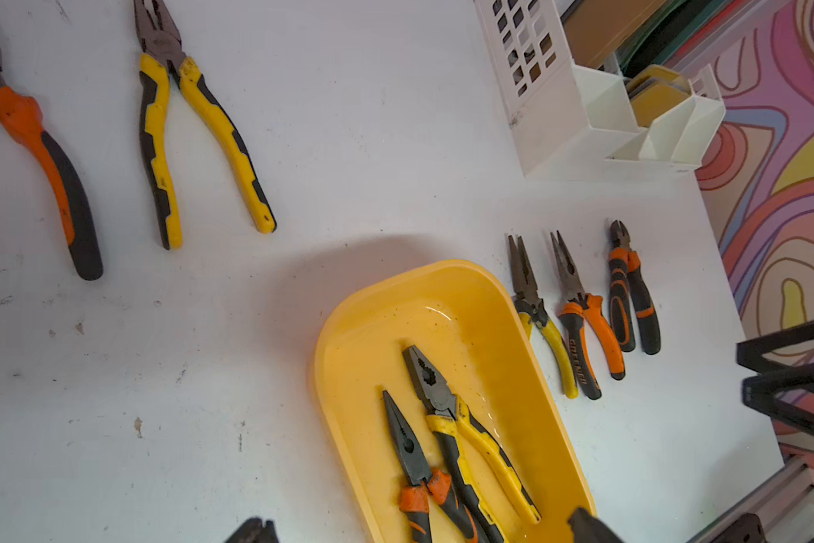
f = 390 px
Would an arrow drawn from the gripper pointing toward the yellow-and-black-handled steel combination pliers at (166, 59) aim to the right or left?
a) right
b) left
b
With pixel x growing to the right, is the yellow-and-black-handled steel combination pliers at (166, 59)'s x-coordinate larger or smaller than the gripper's in the camera image?
a) larger
b) smaller
b
